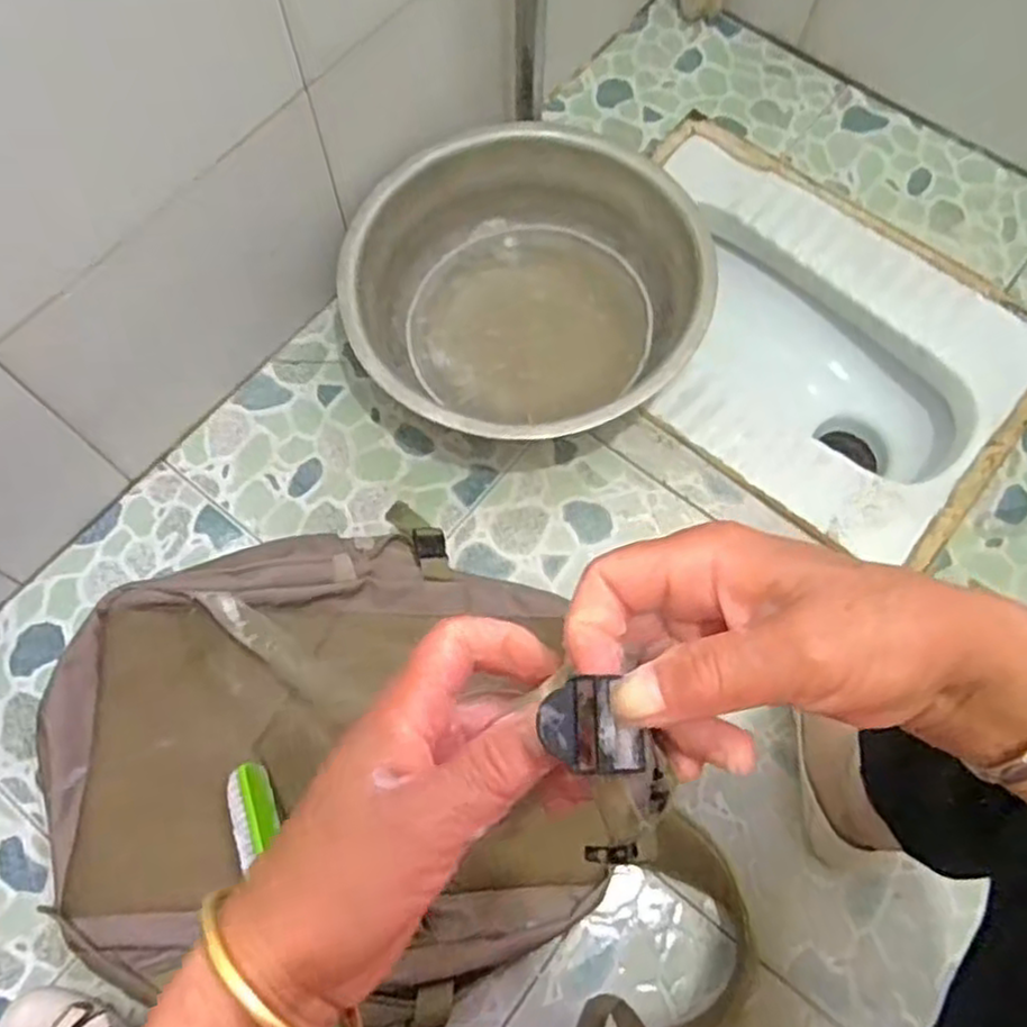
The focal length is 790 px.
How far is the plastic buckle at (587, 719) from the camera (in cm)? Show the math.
Edge pixels: (537, 735), (650, 735)
Actual span ≈ 3.4 cm
Span in pixels = 650 - 537 = 113 px
Distance from the camera = focal length × actual span / span in pixels = 790 × 3.4 / 113 = 23.8 cm
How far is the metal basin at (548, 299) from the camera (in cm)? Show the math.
Edge pixels: (335, 280), (717, 280)
Actual span ≈ 38.8 cm
Span in pixels = 717 - 335 = 382 px
Distance from the camera = focal length × actual span / span in pixels = 790 × 38.8 / 382 = 80.2 cm
